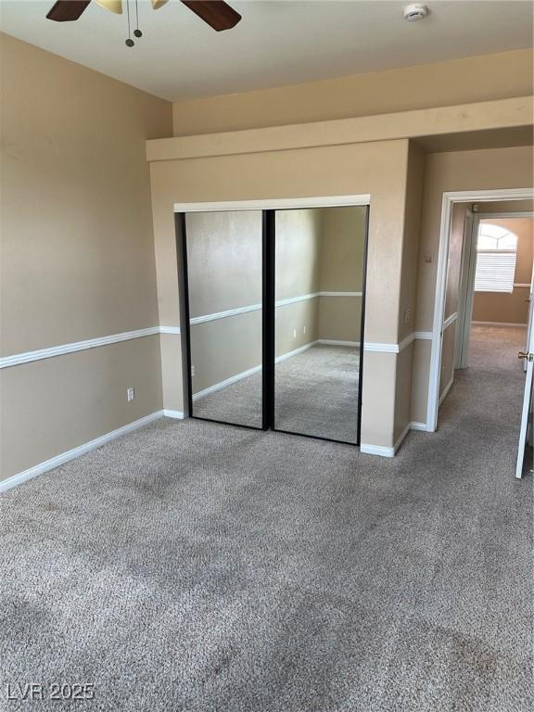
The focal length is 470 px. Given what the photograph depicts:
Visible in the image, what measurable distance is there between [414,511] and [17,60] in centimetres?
373

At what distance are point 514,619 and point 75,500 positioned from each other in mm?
2537

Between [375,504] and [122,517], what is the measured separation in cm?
157

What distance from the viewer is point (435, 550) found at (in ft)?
8.30

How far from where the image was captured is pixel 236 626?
6.65 ft

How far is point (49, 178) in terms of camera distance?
3.21 metres

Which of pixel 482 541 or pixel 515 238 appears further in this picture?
pixel 515 238

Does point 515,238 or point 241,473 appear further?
point 515,238

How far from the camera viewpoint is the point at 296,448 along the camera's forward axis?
3.82 metres

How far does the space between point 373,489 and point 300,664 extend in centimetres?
149

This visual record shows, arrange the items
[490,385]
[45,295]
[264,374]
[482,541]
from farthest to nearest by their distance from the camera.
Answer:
[490,385], [264,374], [45,295], [482,541]

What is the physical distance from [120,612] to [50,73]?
10.8ft

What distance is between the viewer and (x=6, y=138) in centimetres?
292

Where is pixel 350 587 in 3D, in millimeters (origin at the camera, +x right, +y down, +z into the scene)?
(403, 1111, 2256)

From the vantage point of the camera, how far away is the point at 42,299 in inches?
127

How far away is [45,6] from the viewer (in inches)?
99.6

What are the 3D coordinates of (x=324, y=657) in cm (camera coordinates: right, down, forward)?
(23, 120, 187)

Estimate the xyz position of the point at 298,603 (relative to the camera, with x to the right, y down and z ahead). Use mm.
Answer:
(143, 1139, 2156)

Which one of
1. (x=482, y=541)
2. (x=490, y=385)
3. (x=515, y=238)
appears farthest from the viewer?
(x=515, y=238)

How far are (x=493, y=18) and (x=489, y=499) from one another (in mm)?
2869

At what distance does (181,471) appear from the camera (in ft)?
11.2

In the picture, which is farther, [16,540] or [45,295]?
[45,295]

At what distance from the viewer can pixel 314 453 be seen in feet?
12.2
